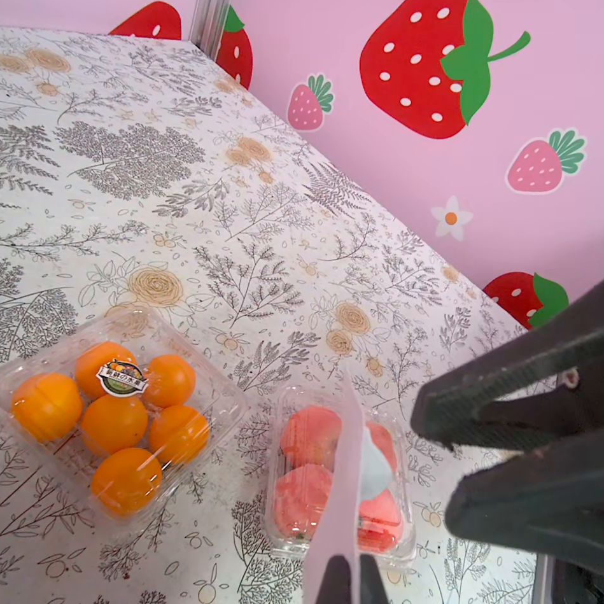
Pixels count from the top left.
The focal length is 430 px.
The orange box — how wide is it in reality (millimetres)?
114 mm
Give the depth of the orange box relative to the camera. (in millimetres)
227 mm
